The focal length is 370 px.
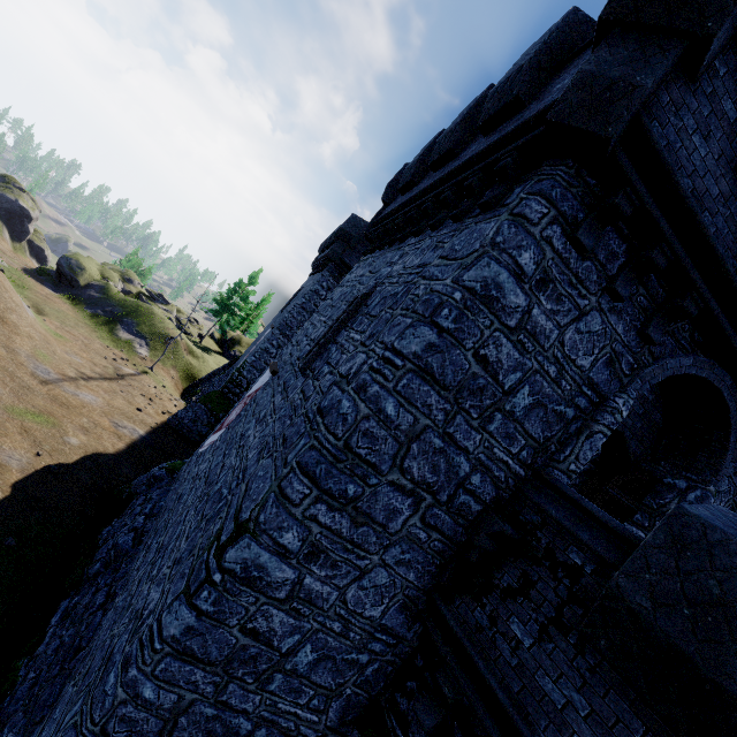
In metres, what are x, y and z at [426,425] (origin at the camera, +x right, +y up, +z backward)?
(0.81, -0.80, -5.14)

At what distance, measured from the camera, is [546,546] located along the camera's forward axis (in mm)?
5062

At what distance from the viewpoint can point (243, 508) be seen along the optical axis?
5457 mm

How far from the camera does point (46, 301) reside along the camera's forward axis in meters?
27.9

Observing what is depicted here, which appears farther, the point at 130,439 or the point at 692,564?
the point at 130,439

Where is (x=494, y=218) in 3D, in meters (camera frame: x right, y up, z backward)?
(1.85, 2.21, -5.41)

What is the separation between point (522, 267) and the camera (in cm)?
503

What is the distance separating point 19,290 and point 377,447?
1310 inches

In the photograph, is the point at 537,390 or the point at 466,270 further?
the point at 537,390

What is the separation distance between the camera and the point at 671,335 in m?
5.95

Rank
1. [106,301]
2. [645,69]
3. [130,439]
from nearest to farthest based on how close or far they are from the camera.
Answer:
1. [645,69]
2. [130,439]
3. [106,301]

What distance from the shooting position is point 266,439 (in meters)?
7.06

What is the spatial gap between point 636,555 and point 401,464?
280cm

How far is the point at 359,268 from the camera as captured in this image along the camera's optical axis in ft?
40.7

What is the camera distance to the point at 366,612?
5520 millimetres

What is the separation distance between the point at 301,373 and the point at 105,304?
32830 mm

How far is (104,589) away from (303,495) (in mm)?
7167

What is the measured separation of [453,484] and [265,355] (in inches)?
794

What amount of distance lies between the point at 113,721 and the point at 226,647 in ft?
5.48

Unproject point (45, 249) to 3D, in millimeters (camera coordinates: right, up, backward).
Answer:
(-41965, 15485, -47875)

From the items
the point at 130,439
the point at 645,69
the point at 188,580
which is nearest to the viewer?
the point at 645,69

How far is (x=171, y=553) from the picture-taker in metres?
6.92

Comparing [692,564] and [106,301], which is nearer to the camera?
[692,564]
